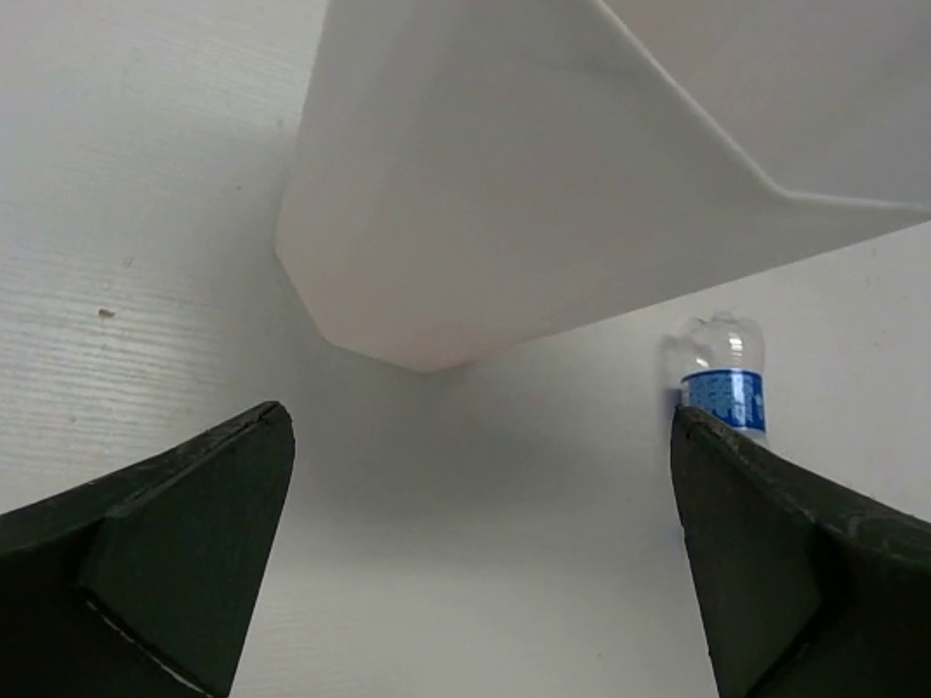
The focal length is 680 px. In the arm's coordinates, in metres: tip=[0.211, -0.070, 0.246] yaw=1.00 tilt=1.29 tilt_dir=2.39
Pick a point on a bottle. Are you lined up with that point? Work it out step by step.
Bottle: pixel (721, 349)
Where the gripper would land if it went straight down: (246, 515)
Offset right in the image ≈ 0.297 m
Offset up in the image ≈ 0.129 m
Image right, in the arm's axes = (cos(yaw), sin(yaw)) = (cos(1.00), sin(1.00)) = (0.540, 0.841)
Image up, in the arm's axes = (-sin(yaw), cos(yaw)) = (-0.841, 0.540)
Move = offset right * image right + offset up * image up = 0.297 * (0.540, 0.841) + 0.129 * (-0.841, 0.540) = (0.052, 0.319) m
New position = tip + move = (0.211, -0.070) + (0.052, 0.319) = (0.263, 0.249) m
Distance to move = sqrt(0.052^2 + 0.319^2) = 0.323 m
Lined up (within 0.02 m)? 0.323 >= 0.02, so no
